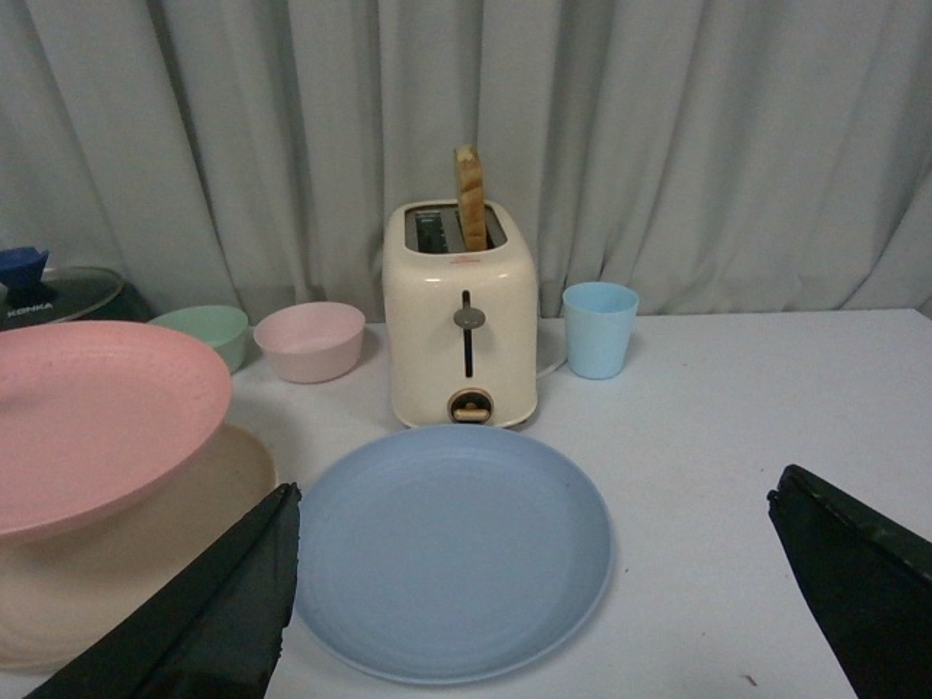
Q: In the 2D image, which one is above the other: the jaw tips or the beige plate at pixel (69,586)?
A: the jaw tips
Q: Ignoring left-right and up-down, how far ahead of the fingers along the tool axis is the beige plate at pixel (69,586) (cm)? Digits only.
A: 18.2
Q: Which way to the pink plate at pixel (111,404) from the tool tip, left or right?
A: left
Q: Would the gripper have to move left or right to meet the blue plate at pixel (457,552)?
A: left
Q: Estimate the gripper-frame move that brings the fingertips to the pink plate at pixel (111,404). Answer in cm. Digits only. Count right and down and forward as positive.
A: -26.3, 16.6, 26.3
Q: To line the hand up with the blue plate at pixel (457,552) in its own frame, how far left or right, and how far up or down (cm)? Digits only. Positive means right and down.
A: -1.5, 25.7
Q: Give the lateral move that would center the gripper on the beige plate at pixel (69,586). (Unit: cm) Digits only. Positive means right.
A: -27.8
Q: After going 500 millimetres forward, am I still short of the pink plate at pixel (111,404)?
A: no
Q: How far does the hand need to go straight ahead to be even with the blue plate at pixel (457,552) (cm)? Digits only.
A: 21.1
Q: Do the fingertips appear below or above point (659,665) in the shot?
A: above
